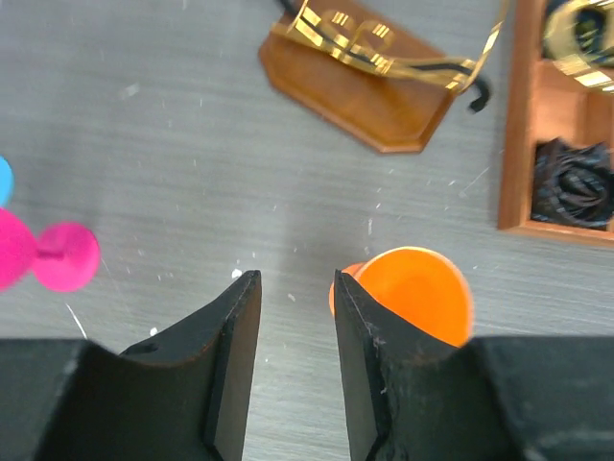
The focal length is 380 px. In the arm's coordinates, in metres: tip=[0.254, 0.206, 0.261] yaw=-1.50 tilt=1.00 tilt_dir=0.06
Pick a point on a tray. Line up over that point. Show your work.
Tray: at (551, 106)
Where the gripper would land: (298, 282)
Error right in the image ~ 0.288 m
Error up in the image ~ 0.198 m
Image right, in the arm's axes = (cos(yaw), sin(yaw)) = (cos(-1.50), sin(-1.50)) = (0.071, -0.997)
Image up, in the arm's axes = (-sin(yaw), cos(yaw)) = (0.997, 0.071)
Move = error right * image right + error up * image up = 0.288 * (0.071, -0.997) + 0.198 * (0.997, 0.071) = (0.218, -0.273) m
Target = tip + move = (0.254, 0.206) + (0.218, -0.273) = (0.472, -0.067) m
Distance to move = sqrt(0.218**2 + (-0.273)**2) = 0.349 m
Lined up before the move (within 0.02 m)? 0.349 >= 0.02, so no
